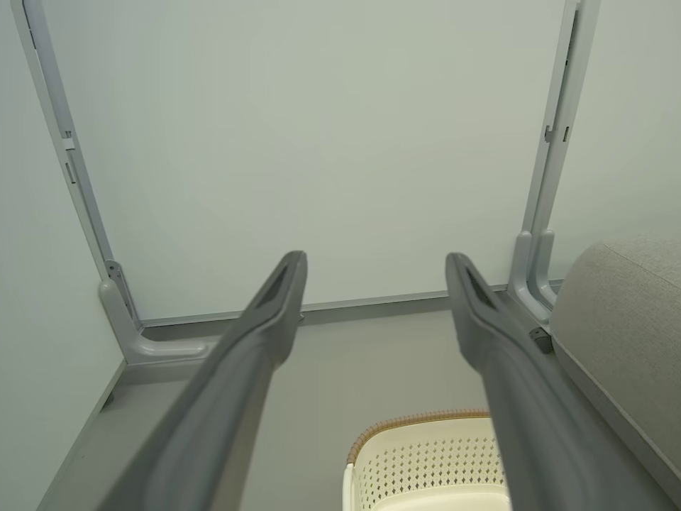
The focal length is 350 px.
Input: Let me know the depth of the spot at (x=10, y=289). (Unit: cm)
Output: 45.0 cm
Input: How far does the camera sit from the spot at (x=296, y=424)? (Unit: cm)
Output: 66.3 cm
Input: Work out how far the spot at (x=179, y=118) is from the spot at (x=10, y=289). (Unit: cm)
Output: 37.6 cm
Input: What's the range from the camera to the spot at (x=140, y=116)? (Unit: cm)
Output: 63.6 cm
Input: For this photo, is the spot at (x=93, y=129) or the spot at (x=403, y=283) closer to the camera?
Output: the spot at (x=93, y=129)
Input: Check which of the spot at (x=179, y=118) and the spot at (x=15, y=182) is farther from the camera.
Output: the spot at (x=179, y=118)
